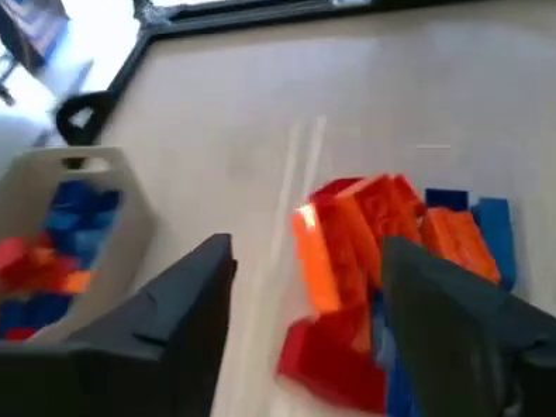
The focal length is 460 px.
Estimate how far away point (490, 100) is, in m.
0.437
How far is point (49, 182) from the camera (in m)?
0.461
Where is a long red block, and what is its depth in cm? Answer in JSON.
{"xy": [337, 372], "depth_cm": 24.6}
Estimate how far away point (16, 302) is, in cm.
40.2
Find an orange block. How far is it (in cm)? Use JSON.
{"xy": [380, 217], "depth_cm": 28.9}
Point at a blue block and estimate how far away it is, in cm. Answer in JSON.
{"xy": [446, 197], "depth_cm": 34.2}
